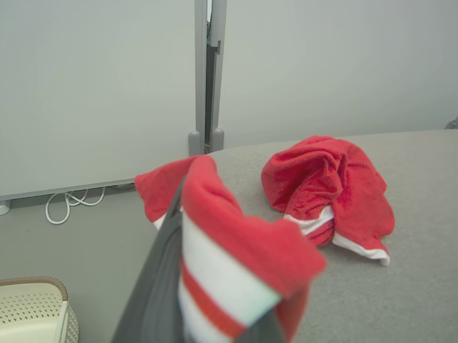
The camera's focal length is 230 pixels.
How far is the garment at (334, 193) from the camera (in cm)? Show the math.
Real size ≈ 15.5 cm
Edges: (262, 171), (392, 211)
Apparent size = √((392 − 262)² + (211 − 171)²) = 136 px
Distance = focal length × real size ÷ apparent size = 230 × 15.5 ÷ 136 = 26.2 cm
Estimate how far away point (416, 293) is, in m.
0.224
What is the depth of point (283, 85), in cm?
70.6
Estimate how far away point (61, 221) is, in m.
0.757
